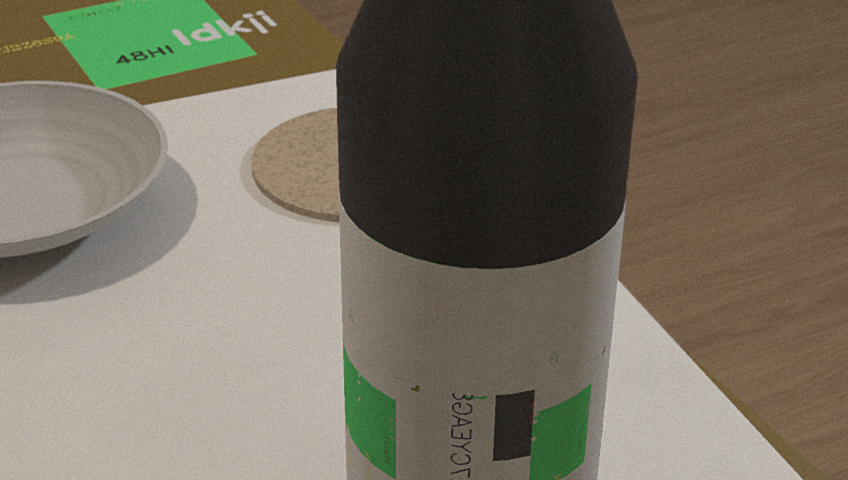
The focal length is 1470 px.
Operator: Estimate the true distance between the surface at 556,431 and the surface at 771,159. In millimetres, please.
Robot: They're about 1709 millimeters apart.
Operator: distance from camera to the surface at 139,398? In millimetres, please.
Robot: 549 millimeters.
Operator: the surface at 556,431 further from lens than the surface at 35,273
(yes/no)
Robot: no
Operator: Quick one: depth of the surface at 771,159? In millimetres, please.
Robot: The surface at 771,159 sits about 2039 millimeters away.
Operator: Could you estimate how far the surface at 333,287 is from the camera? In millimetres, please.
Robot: Approximately 609 millimeters.
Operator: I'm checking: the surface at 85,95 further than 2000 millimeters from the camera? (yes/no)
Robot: no
